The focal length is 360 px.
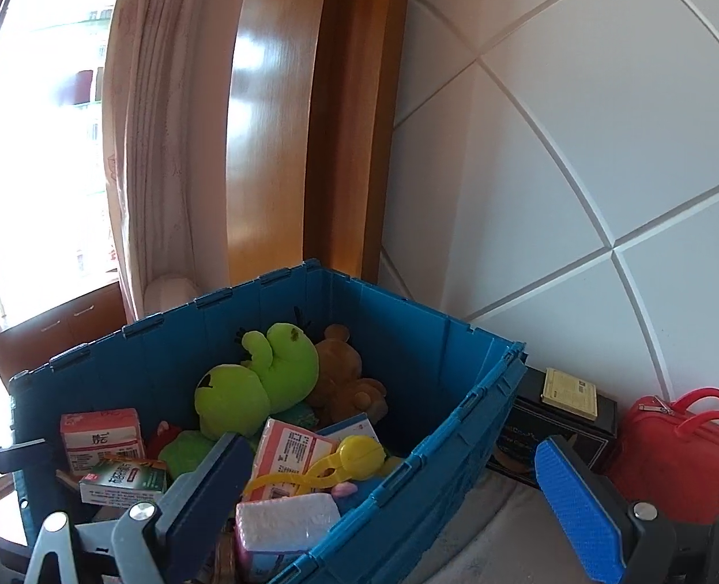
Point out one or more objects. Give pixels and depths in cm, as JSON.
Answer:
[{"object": "blue crate", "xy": [392, 528], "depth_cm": 21.0}]

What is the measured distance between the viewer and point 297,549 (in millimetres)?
222

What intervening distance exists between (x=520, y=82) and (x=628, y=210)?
0.29 m

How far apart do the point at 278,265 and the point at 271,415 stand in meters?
0.36

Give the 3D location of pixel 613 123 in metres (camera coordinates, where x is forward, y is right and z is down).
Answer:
(0.418, 0.399, -0.294)

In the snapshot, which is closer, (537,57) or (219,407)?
(219,407)

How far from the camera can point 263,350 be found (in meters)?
0.47

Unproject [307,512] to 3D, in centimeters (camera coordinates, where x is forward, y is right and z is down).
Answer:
(25.4, -4.8, 18.3)

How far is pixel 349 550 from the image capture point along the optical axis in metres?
0.18

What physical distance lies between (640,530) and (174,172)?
155.4 cm

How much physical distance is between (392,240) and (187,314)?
0.46 meters

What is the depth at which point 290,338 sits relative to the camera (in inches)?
19.43

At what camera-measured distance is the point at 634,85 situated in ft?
1.21

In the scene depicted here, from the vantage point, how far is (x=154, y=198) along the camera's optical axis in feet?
3.99

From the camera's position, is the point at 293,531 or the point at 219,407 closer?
the point at 293,531

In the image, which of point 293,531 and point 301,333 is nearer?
point 293,531

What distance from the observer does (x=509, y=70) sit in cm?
50.3

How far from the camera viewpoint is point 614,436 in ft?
1.39
